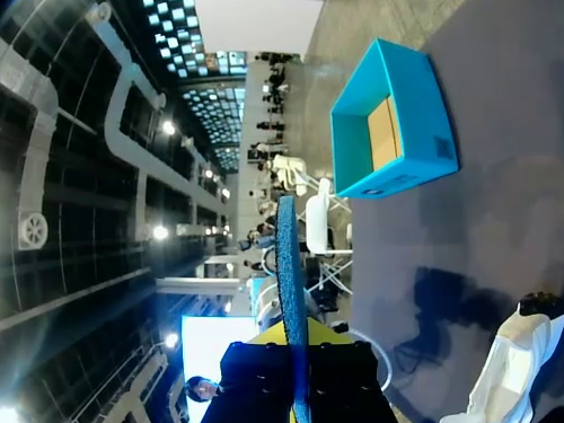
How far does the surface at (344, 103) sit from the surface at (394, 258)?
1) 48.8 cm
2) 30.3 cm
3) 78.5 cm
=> 1) 48.8 cm
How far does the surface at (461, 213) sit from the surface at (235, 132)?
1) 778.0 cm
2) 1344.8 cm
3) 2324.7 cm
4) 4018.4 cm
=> 1) 778.0 cm
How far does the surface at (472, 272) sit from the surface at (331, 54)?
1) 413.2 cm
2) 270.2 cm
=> 1) 413.2 cm
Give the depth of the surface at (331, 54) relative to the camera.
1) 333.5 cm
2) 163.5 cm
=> 1) 333.5 cm
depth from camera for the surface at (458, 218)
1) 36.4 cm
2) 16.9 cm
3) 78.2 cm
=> 1) 36.4 cm
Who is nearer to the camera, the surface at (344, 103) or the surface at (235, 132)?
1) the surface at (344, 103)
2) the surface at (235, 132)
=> 1) the surface at (344, 103)
